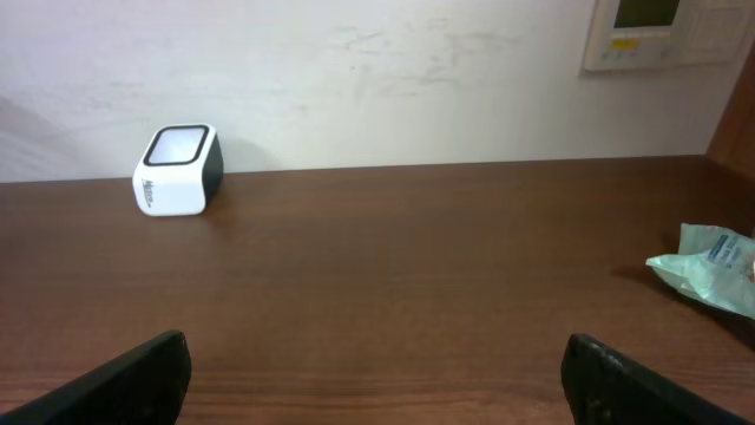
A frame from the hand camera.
Prompt: How much does the wrist need to advance for the fingertips to be even with the green packet?
Response: 20.3 centimeters.

Prompt: Lateral offset, tool tip to the green packet?
Response: 28.2 centimeters to the right.

